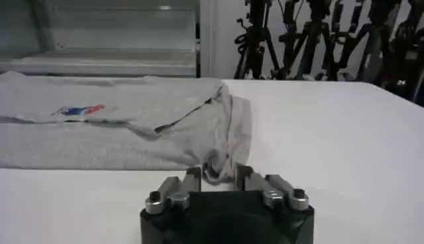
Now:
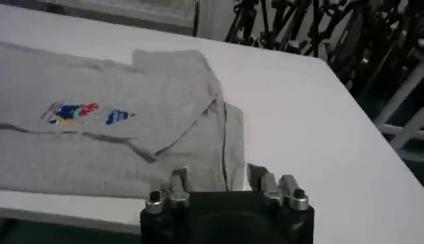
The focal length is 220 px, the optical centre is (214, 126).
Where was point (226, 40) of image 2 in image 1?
hidden
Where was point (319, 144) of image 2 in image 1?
out of view
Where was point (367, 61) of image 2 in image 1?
[404, 82]
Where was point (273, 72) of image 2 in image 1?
[314, 104]
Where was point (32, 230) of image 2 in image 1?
out of view
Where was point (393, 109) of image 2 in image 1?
out of view
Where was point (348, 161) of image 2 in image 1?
out of view
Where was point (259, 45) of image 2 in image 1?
hidden
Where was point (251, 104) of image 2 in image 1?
[306, 155]
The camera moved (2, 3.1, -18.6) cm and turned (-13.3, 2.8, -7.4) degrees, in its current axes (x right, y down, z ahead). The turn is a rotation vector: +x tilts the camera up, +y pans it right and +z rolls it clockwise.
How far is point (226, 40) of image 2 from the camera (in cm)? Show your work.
Match in image 1: hidden, so can't triangulate
Depth ≈ 137.3 cm
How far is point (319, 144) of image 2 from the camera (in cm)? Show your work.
Match in image 1: out of view, so can't triangulate
Depth ≈ 39.9 cm
